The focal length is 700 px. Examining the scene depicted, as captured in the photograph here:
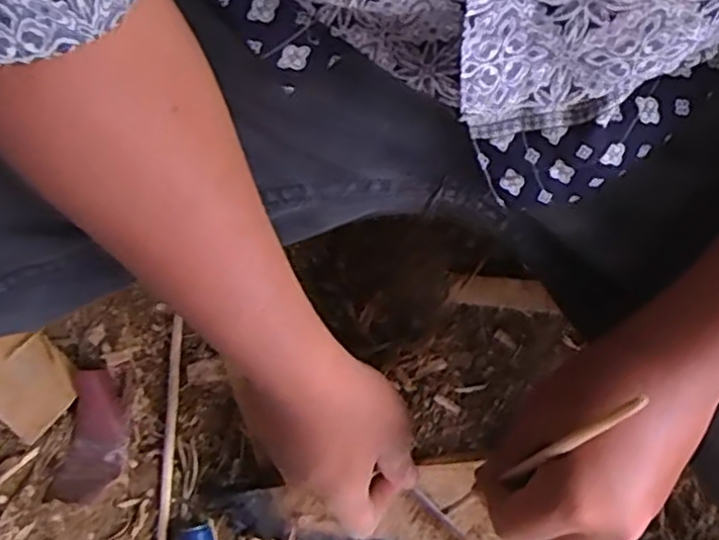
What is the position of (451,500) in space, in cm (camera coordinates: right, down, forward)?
(6.2, 15.5, 47.2)

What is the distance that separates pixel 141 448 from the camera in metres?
0.499

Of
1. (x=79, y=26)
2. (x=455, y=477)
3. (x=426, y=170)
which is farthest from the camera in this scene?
(x=455, y=477)

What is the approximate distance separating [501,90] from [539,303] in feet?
0.875

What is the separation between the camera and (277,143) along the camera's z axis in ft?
1.100

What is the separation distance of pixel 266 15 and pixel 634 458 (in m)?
0.258

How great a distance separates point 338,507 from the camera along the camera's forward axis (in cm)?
40.0

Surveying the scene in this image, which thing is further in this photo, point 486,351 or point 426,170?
point 486,351

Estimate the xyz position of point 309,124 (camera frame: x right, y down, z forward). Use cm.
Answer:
(-2.4, -6.9, 33.1)

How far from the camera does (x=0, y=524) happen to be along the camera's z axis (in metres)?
0.493

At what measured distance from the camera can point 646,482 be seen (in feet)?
1.065

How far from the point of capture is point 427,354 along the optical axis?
0.502m

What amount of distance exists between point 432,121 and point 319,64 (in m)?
0.057

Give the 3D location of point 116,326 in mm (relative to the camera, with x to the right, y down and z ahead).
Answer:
(-176, 41, 506)

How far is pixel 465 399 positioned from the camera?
0.507 metres

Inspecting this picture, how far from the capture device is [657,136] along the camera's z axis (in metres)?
0.308

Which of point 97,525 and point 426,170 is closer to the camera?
point 426,170

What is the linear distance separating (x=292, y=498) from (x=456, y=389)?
13.8 centimetres

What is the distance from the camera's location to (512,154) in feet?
1.035

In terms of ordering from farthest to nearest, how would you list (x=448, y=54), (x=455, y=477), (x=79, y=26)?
(x=455, y=477) > (x=448, y=54) > (x=79, y=26)

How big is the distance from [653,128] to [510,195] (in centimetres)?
6.8

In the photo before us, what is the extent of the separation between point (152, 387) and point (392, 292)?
186 millimetres

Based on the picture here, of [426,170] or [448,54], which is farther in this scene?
[426,170]
